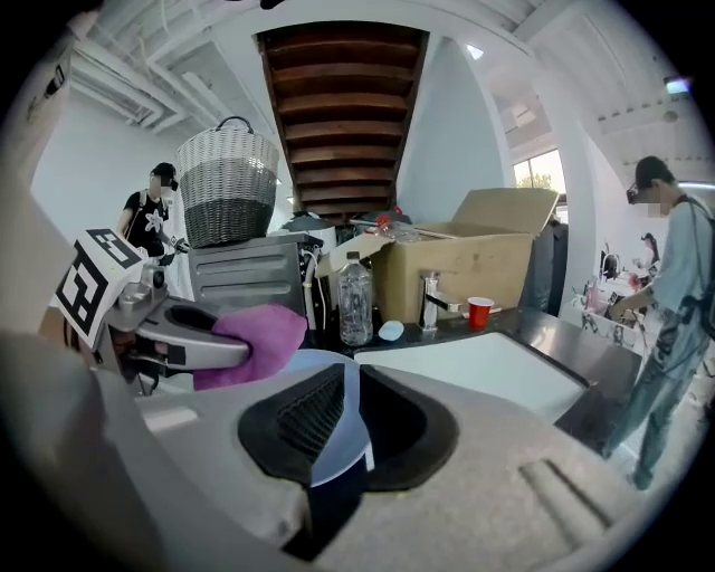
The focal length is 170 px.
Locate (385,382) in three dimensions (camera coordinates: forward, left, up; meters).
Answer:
(0.083, -0.017, -0.054)

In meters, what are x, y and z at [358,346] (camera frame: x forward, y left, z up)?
(0.394, -0.009, -0.152)

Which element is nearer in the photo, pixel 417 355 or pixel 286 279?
pixel 417 355

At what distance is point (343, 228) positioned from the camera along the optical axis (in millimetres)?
2296

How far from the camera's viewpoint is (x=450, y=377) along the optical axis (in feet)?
0.935

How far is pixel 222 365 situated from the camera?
0.123 metres

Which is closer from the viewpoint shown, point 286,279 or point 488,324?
point 488,324

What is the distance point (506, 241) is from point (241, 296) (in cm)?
94.0

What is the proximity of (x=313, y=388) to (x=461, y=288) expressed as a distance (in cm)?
52.8

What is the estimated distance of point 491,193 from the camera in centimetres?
68.3

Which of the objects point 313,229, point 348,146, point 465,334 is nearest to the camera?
point 465,334

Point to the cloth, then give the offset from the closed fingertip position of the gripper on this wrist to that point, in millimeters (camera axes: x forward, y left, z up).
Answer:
[251, 341], offset (39, 93, -3)

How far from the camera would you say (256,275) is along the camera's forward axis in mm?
563

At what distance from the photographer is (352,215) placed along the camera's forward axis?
2.271 metres

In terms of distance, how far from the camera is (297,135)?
1265mm

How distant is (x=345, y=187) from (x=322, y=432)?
2321 millimetres

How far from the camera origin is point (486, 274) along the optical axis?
455 millimetres

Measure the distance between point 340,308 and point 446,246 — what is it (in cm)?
33.5
